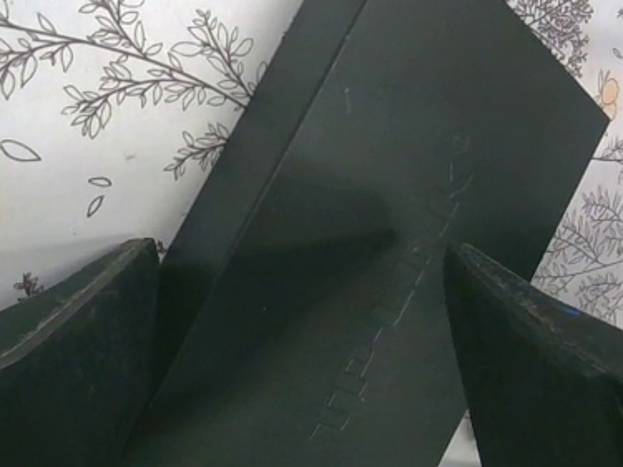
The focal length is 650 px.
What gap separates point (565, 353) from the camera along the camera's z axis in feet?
0.282

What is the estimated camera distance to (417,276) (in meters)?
0.169

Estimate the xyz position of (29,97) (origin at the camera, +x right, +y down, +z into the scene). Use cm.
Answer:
(-5.7, -2.7, 12.8)

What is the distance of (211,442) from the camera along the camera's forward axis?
14.8 cm

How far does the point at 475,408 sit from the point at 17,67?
111mm

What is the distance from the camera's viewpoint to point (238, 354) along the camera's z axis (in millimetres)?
145

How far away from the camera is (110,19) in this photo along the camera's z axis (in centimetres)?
13.2

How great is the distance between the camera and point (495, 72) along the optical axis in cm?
16.4

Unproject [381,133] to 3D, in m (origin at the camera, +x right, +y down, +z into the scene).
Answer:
(0.016, -0.023, 0.149)

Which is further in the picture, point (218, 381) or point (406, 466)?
point (406, 466)

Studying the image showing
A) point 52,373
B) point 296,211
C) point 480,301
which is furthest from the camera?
point 296,211

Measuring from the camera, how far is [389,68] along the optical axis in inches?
5.70

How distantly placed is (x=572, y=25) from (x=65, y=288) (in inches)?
7.18

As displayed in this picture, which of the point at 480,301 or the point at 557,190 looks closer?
the point at 480,301

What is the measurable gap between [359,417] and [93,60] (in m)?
0.108

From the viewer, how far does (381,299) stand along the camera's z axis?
164mm

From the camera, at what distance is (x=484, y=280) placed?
0.392 ft

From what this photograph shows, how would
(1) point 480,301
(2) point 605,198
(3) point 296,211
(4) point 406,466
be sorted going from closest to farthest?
(1) point 480,301 < (3) point 296,211 < (4) point 406,466 < (2) point 605,198

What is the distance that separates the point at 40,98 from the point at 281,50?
0.056m

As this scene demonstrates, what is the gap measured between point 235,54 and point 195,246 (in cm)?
4.6

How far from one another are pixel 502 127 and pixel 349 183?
5.1cm

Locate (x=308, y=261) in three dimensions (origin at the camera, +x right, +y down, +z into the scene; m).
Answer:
(-0.001, 0.006, 0.148)

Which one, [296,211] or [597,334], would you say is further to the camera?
[296,211]
